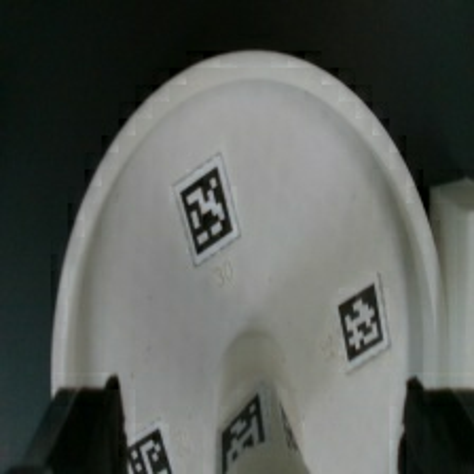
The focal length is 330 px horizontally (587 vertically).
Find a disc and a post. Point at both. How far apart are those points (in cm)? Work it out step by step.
Disc: at (276, 191), depth ≈ 16.5 cm
Post: at (259, 392), depth ≈ 14.5 cm
Gap in the image plane ≈ 5.1 cm
Depth gap = 16.5 - 14.5 = 2.0 cm
Distance = sqrt(gap in the image plane^2 + depth gap^2) = sqrt(5.1^2 + 2.0^2) = 5.5 cm
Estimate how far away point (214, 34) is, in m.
0.155
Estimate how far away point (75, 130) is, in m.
0.159
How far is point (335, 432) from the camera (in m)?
0.188
